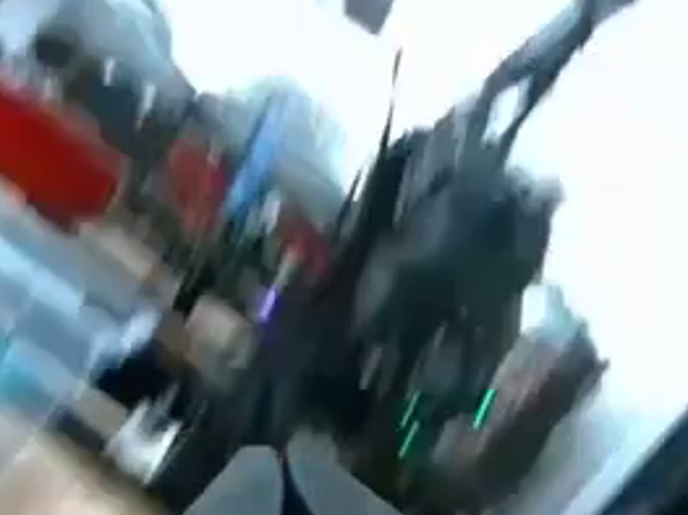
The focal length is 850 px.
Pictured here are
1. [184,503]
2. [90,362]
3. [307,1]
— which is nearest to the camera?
[90,362]

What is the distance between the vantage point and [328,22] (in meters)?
4.109

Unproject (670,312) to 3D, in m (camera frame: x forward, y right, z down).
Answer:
(4.027, 1.429, 0.259)

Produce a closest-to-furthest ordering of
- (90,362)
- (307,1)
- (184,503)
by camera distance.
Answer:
(90,362)
(184,503)
(307,1)

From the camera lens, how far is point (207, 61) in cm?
417.7

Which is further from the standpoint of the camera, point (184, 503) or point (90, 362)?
point (184, 503)

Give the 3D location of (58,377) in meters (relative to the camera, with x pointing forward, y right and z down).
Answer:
(0.533, -0.188, 0.079)

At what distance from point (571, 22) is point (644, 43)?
1.041ft

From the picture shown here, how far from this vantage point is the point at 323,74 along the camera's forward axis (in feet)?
13.508

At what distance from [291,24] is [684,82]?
1722 mm

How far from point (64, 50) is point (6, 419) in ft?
13.416

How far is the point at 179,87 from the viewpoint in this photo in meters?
4.194

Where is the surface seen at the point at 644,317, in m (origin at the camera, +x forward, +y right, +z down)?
(4.042, 1.324, 0.284)

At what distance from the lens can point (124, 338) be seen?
53.2 centimetres

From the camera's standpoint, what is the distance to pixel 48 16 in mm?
4275

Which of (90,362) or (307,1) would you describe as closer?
(90,362)

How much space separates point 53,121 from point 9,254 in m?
1.686

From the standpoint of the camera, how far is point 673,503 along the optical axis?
0.774 metres

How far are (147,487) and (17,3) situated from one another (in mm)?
4139

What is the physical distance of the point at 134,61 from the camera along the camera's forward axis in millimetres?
4235

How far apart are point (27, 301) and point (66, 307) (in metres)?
0.027

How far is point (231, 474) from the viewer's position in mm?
92
